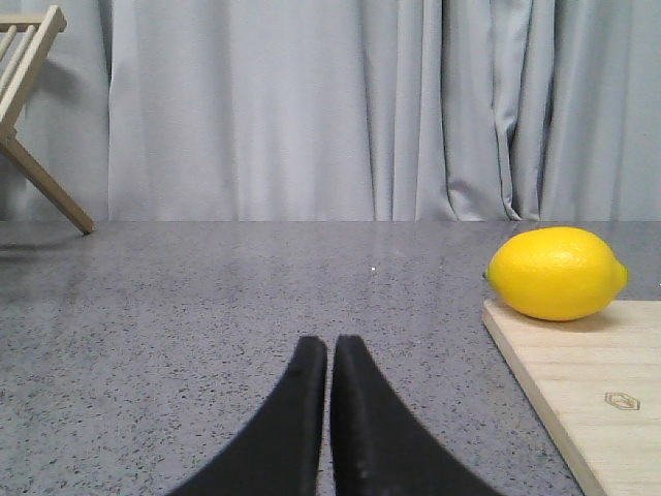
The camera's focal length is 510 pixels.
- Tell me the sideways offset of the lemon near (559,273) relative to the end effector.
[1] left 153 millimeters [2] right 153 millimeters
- 2
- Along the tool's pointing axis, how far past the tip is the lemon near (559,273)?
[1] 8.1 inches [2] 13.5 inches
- 1
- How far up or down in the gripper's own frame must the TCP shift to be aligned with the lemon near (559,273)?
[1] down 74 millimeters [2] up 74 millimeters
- 1
